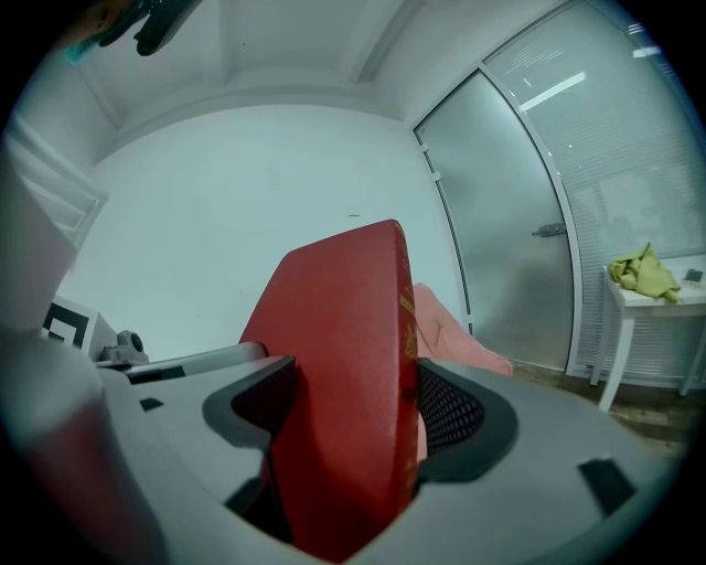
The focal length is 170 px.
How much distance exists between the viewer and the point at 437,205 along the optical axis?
4.449 feet

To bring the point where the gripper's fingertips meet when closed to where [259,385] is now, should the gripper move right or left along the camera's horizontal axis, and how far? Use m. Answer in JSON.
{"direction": "left", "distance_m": 0.033}

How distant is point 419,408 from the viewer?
0.235 feet

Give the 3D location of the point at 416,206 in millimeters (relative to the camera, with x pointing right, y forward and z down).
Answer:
(514, 1267, -592)

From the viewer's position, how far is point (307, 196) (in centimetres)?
97.0

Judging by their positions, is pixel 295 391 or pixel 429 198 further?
pixel 429 198

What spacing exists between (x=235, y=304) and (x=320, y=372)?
0.94m

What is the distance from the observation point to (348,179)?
1076mm

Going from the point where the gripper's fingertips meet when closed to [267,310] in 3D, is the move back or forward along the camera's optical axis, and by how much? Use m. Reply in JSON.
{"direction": "forward", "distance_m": 0.025}

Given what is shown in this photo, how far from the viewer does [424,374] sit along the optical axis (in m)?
0.07

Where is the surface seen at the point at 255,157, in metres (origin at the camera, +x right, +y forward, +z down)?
(-0.650, 0.855, -0.798)

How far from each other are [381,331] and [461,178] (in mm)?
1602

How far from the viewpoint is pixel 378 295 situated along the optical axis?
102mm

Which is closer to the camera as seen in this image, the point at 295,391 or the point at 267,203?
the point at 295,391

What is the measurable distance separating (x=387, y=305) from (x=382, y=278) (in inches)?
0.75

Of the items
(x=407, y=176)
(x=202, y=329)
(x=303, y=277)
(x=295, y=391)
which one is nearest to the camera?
(x=295, y=391)

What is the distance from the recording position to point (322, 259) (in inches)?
5.45

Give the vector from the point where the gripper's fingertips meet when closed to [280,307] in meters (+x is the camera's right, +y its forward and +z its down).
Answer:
(-0.053, 0.021, -0.030)

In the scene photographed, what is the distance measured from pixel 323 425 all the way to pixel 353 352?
0.04 meters

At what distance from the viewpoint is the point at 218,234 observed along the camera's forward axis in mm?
772

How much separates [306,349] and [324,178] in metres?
1.18

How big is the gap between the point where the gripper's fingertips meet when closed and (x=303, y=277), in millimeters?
70

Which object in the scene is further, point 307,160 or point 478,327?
point 478,327

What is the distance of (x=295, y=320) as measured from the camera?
115mm

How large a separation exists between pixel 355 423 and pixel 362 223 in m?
1.12

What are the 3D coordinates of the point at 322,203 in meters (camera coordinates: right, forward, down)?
(-0.202, 1.002, -0.480)

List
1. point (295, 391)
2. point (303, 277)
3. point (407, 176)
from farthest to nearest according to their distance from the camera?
point (407, 176)
point (303, 277)
point (295, 391)
